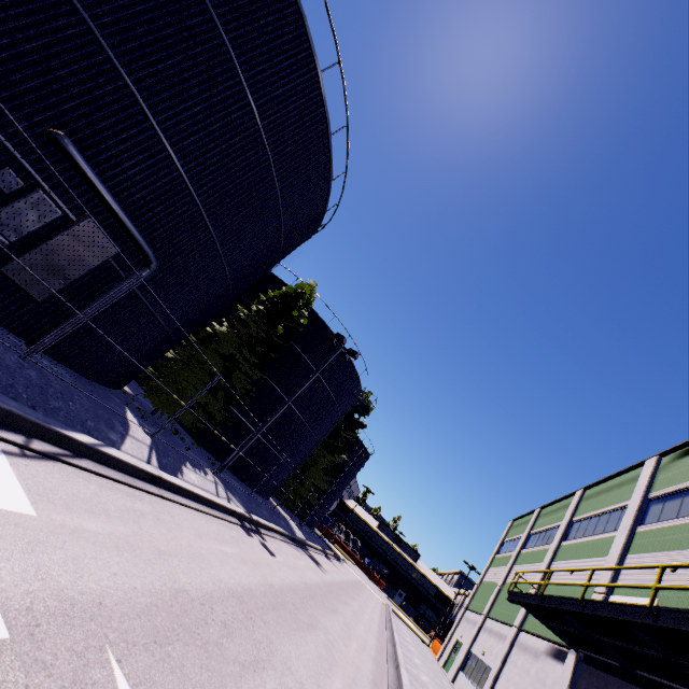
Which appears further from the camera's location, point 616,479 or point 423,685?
point 616,479

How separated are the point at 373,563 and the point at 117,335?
258 feet

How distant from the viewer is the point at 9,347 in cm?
739

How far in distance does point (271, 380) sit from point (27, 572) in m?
21.6

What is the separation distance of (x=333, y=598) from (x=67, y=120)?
63.2 feet

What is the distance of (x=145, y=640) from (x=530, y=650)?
2237 cm

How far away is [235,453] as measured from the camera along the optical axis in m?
17.0

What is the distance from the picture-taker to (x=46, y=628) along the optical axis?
9.49 feet

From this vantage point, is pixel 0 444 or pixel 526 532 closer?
pixel 0 444

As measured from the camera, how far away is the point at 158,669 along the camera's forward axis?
3.52 meters

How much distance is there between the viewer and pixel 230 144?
1080cm

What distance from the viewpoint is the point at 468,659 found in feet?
83.7

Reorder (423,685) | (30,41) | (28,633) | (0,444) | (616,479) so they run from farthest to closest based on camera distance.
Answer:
1. (616,479)
2. (423,685)
3. (30,41)
4. (0,444)
5. (28,633)

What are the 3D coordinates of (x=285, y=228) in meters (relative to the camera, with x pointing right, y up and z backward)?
(-2.57, 5.08, -15.12)

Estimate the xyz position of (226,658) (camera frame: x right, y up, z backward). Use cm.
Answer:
(-160, -426, -468)

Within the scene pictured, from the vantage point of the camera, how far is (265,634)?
20.8ft

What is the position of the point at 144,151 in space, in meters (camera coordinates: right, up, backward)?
(-5.34, 5.17, -9.22)

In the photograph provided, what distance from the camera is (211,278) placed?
1320 centimetres

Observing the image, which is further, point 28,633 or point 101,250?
point 101,250

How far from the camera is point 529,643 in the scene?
18453 millimetres

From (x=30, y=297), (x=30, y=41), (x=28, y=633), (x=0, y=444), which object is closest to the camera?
(x=28, y=633)

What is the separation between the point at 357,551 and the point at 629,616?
254ft

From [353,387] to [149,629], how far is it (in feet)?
87.0
